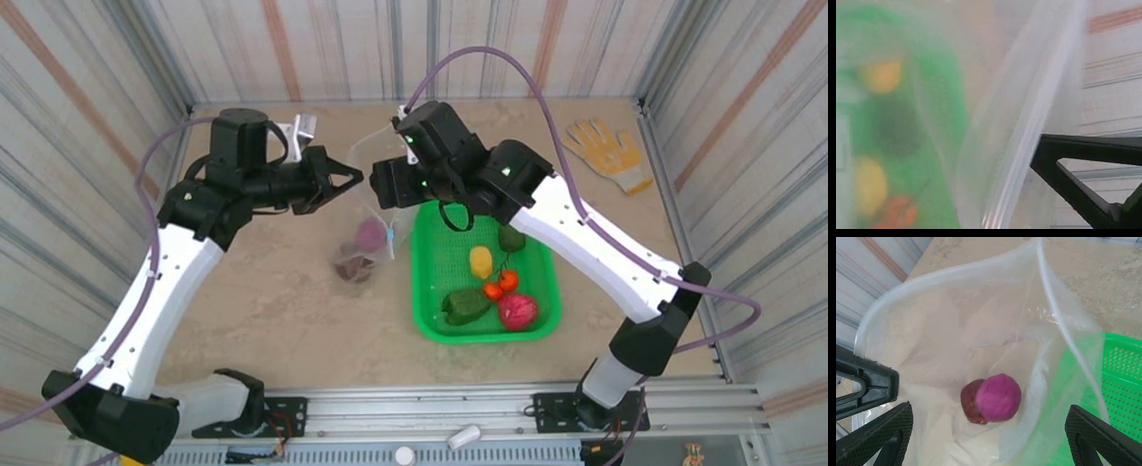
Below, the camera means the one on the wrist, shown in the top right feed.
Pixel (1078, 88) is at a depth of eighty centimetres.
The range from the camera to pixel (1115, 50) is seventy-six centimetres.
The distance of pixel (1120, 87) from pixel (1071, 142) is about sixty-three centimetres.
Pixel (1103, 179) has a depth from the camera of seventy-seven centimetres.
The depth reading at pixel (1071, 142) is seventeen centimetres.
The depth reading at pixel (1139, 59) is seventy-four centimetres.
